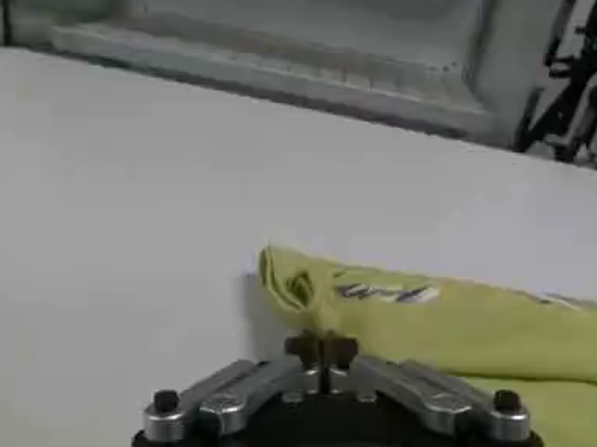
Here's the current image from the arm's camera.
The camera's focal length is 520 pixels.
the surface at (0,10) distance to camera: 0.895 m.
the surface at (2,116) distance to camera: 0.355 m.
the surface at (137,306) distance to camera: 0.216 m.
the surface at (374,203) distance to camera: 0.347 m.
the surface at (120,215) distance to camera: 0.274 m.
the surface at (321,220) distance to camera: 0.311 m.
